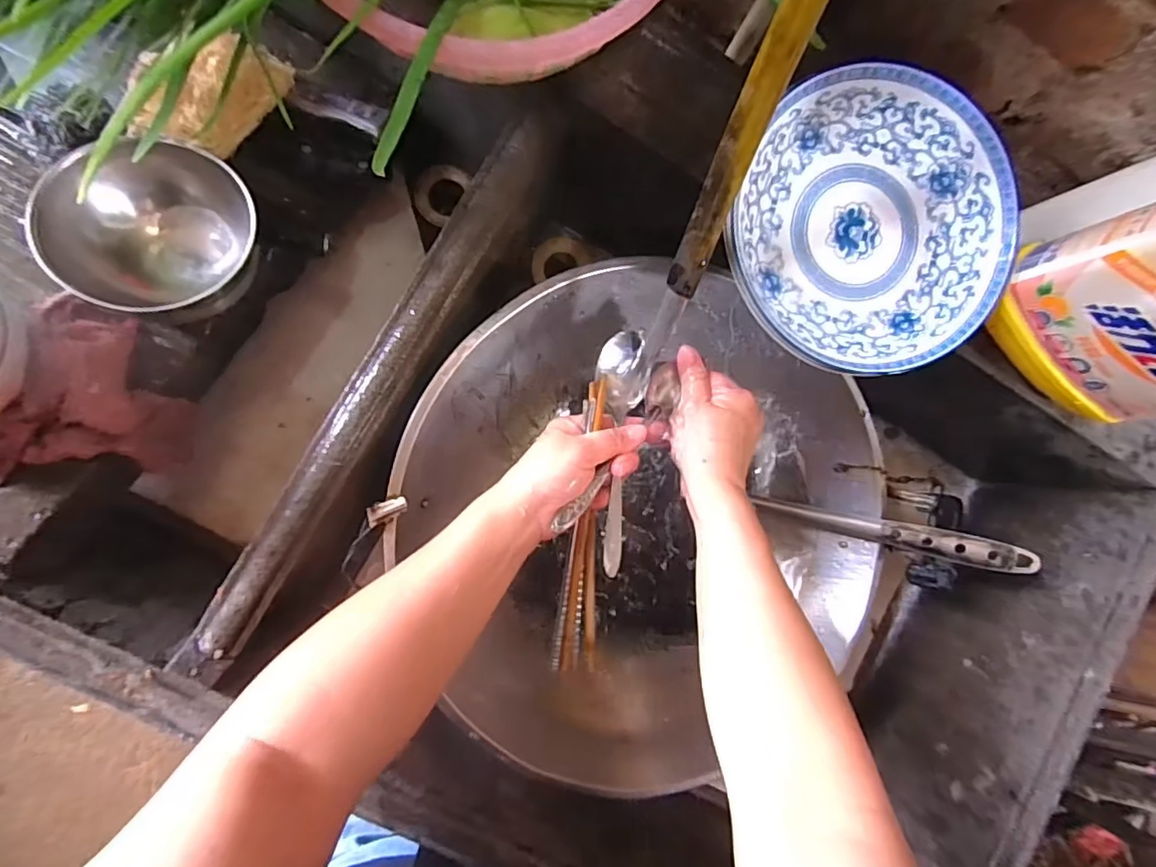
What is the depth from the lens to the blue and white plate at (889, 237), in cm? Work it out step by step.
Edge pixels: (872, 61), (872, 375)
True size across the view ≈ 21.5 cm
Apparent size = 375 - 61 = 314 px
Focal length ≈ 560 px
Depth = focal length * true size / apparent size = 560 * 21.5 / 314 = 38.3 cm
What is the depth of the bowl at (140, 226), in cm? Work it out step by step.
Edge pixels: (24, 226), (257, 226)
True size across the view ≈ 14.9 cm
Apparent size = 257 - 24 = 233 px
Depth = focal length * true size / apparent size = 560 * 14.9 / 233 = 35.8 cm
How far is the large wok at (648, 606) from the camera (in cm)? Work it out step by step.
Edge pixels: (634, 255), (634, 798)
True size across the view ≈ 45.9 cm
Apparent size = 798 - 255 = 543 px
Depth = focal length * true size / apparent size = 560 * 45.9 / 543 = 47.3 cm
